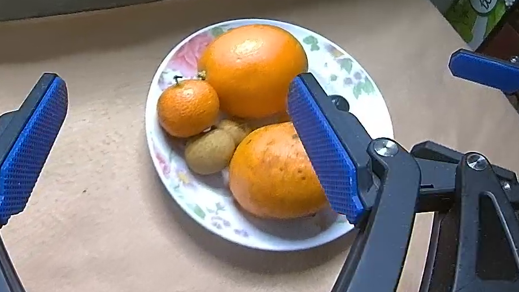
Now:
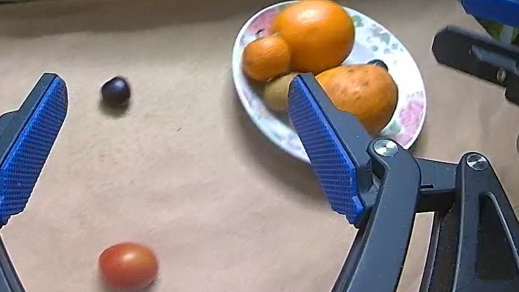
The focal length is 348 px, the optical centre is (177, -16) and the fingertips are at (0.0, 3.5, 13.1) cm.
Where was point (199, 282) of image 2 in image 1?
out of view
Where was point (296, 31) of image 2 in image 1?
[227, 74]
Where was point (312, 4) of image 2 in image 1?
[250, 33]
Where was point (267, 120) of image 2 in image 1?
[188, 188]
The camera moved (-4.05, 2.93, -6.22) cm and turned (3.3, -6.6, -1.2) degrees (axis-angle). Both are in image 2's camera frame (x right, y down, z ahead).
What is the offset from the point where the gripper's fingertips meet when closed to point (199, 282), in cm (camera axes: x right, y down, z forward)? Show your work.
Match in image 1: out of view, so can't triangulate
Depth ~ 15.0 cm
Right of the camera ~ 1.3 cm
Down from the camera ~ 17.8 cm
Offset = (right, down, depth) - fingertips = (1.3, 17.8, 15.0) - (0.0, 3.5, 13.1) = (1.3, 14.3, 1.9) cm
Between the fingers? no
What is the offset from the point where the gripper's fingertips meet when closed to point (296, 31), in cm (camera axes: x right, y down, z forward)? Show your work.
Match in image 1: (227, 74)
Lens distortion: small
Without the rotation = (227, 74) rotated by (-3.3, 6.6, 1.2) degrees = (268, 100)
Shift in y = 100 - 31 = 69 px
Pixels from centre = 100 - (-16) = 116 px
Depth = (focal length * move down - pixels from centre * move ahead) / shift = (348 * 2.93 - 116 * (-6.22)) / 69 = (1019.64 - (-721.52)) / 69 = 1741.16 / 69 = 25.2 cm
Right of the camera ~ 9.0 cm
Down from the camera ~ 3.5 cm
Offset = (right, down, depth) - fingertips = (9.0, 3.5, 25.2) - (0.0, 3.5, 13.1) = (9.0, 0.0, 12.1) cm
Between the fingers? no
